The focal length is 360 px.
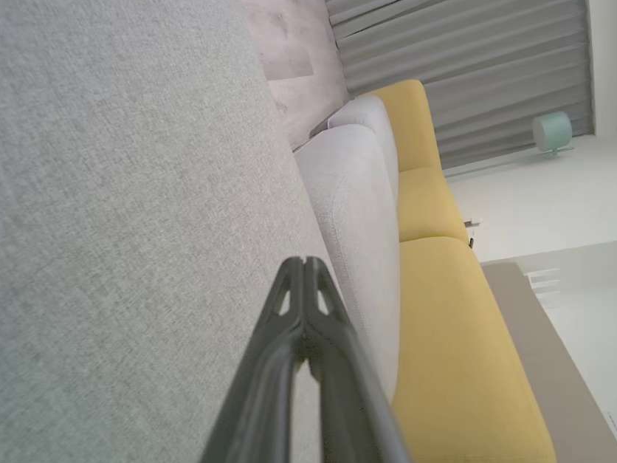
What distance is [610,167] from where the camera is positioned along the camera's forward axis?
8.308 feet

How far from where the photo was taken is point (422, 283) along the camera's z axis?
54.22 inches

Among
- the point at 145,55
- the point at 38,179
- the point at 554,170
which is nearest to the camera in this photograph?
the point at 38,179

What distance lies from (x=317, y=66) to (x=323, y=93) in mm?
179

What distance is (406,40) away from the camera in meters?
3.26

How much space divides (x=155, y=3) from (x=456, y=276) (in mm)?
1351

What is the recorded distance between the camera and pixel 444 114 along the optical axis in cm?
345.0

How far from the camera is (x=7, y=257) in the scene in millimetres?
109

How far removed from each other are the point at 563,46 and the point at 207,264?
396.9 centimetres

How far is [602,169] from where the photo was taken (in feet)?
8.30

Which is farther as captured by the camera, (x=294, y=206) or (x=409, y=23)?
(x=409, y=23)

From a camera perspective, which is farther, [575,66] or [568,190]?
[575,66]

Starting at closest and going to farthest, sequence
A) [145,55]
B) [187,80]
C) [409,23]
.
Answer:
[145,55] → [187,80] → [409,23]

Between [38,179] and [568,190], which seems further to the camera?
[568,190]

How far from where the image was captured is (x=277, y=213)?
30.5 centimetres

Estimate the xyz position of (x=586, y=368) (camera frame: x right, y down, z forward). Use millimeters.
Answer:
(1158, 573, 1474)

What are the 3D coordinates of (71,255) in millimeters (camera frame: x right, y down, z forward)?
(-87, 9, 128)

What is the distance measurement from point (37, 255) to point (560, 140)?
349.4 centimetres

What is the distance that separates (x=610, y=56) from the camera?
296.2 centimetres

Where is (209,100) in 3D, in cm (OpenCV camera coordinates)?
(-6.6, -8.8, 24.1)

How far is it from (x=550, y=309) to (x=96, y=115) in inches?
86.96

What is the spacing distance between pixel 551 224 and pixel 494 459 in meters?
1.76

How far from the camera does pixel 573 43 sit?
304.3cm
